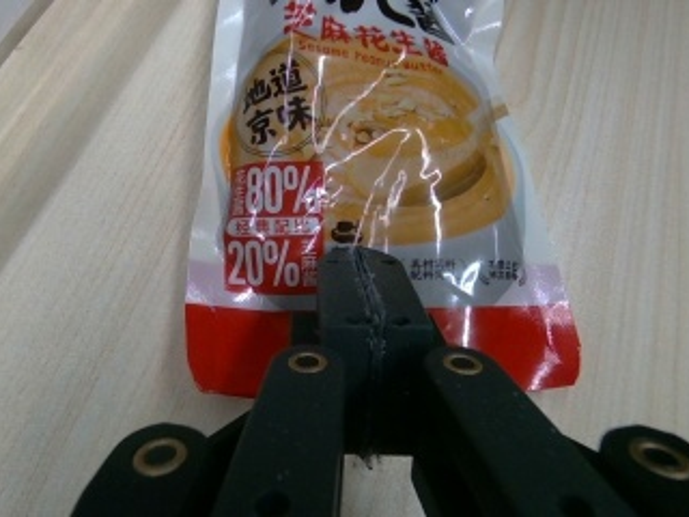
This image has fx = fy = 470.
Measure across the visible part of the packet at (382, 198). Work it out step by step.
Physical span: about 8.9 cm
Endpoints: (199, 198), (532, 198)
Span in the image = 532 - 199 = 333 px
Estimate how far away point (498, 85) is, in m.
0.139
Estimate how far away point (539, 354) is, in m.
0.108
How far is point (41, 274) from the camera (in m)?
0.106
